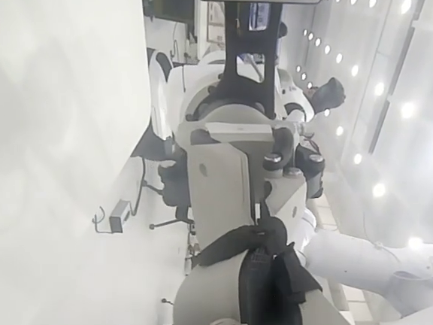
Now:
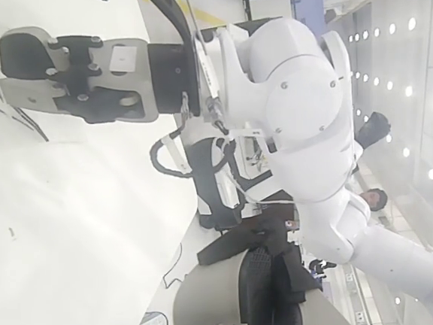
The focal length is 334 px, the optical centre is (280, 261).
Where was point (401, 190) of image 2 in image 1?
[328, 167]
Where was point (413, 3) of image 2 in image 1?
out of view
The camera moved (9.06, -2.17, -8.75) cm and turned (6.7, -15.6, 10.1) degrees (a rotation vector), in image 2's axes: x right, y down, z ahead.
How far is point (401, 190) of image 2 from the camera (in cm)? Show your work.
Match in image 1: (328, 167)
Lens distortion: small
With the camera's turn undone = (328, 167) rotated by (-6.7, 15.6, -10.1) degrees = (409, 187)
Parallax in x = 409 - 401 = 8 px, too small to triangulate
Estimated depth ≈ 624.9 cm
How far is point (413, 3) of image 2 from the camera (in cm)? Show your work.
Match in image 1: out of view, so can't triangulate
Estimated depth ≈ 552.0 cm
